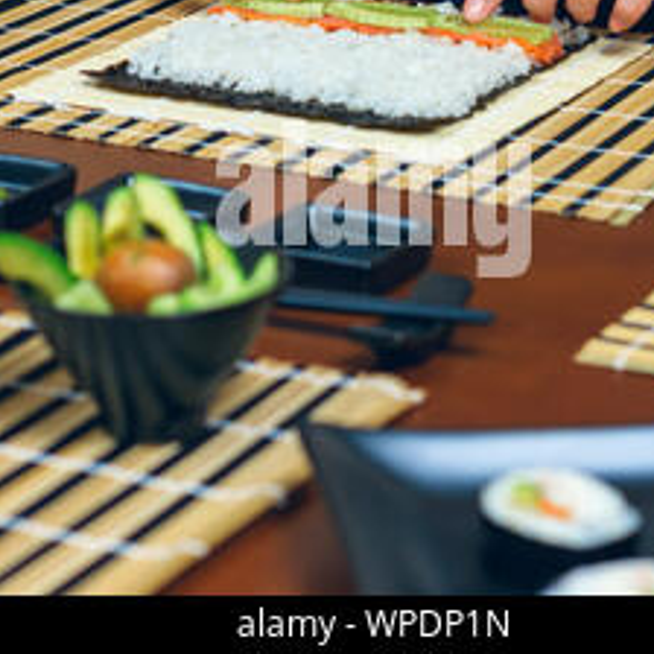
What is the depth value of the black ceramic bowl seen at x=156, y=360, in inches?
36.6 inches.
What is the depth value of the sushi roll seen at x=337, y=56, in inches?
52.4 inches.
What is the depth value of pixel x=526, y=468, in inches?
36.1 inches.
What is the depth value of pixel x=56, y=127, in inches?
50.3 inches.
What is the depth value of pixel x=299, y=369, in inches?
39.8 inches.
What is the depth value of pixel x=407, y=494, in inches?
35.6 inches.
